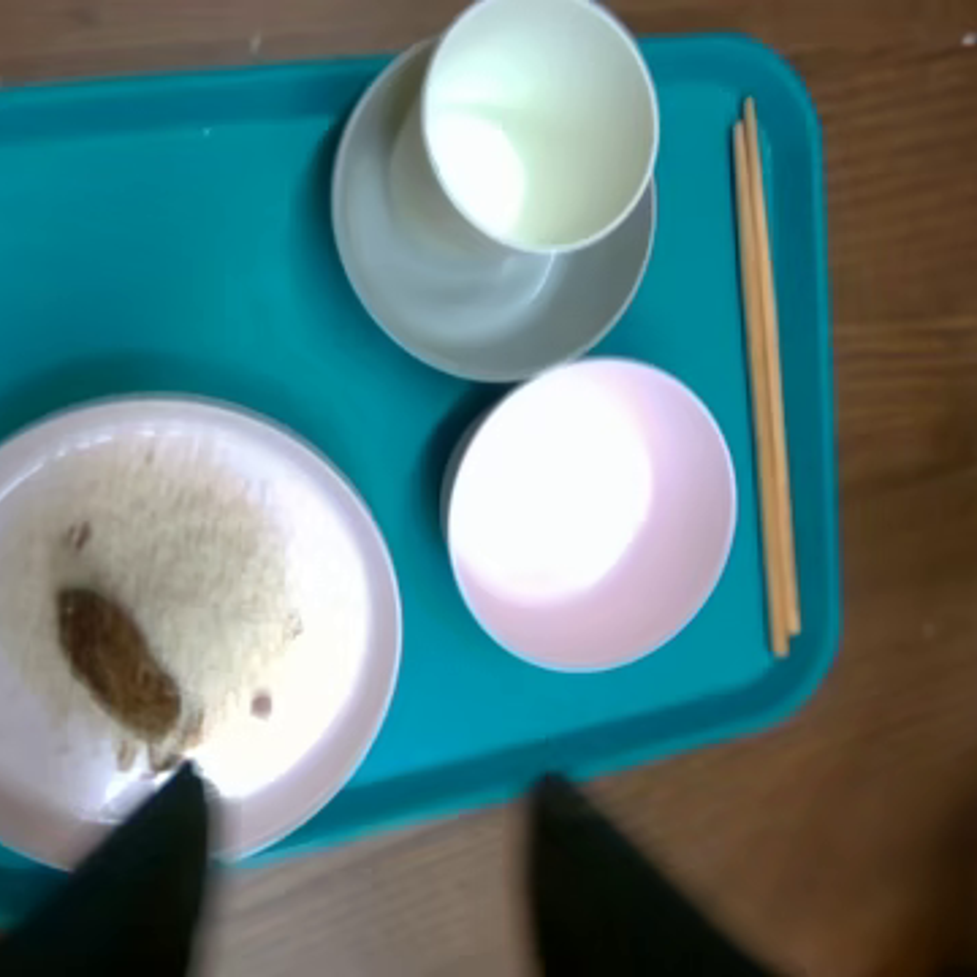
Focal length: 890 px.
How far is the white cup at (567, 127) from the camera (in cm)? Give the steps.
Real size ~ 8.0 cm
Edges: (403, 127), (658, 127)
Apparent size = 658 - 403 = 255 px
Distance = focal length * real size / apparent size = 890 * 8.0 / 255 = 27.9 cm
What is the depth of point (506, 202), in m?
0.269
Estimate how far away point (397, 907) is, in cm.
39.7
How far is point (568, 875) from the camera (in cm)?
7.1
